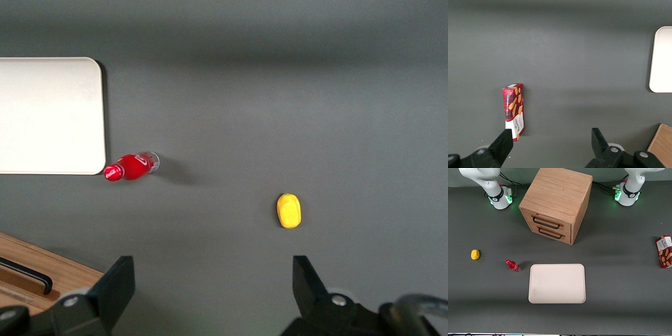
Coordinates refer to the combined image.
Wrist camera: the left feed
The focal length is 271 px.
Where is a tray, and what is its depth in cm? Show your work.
Position in the image: (48, 116)
Edges: (52, 57), (52, 174)
Size in pixels = 174 - 57 = 117 px
Actual size: about 26.9 cm
Depth = focal length * actual size / size in pixels = 271 * 26.9 / 117 = 62.3 cm
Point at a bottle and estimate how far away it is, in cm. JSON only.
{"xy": [132, 167], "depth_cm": 49.9}
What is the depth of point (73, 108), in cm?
62.3
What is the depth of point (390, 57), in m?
0.59
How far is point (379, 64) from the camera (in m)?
0.59
